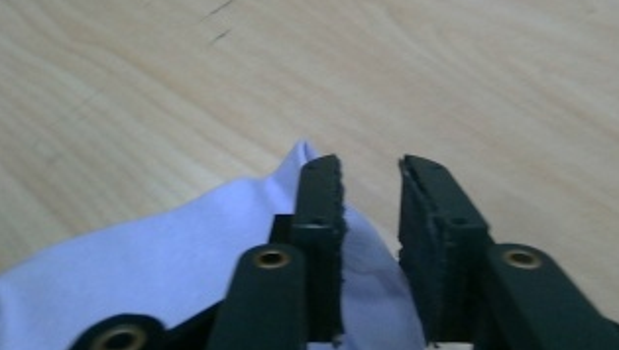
* **the point at 20,144 vs the point at 109,282 nearer:** The point at 109,282
* **the point at 431,158 camera distance:** 164 mm
* **the point at 553,225 camera depth:** 141 mm
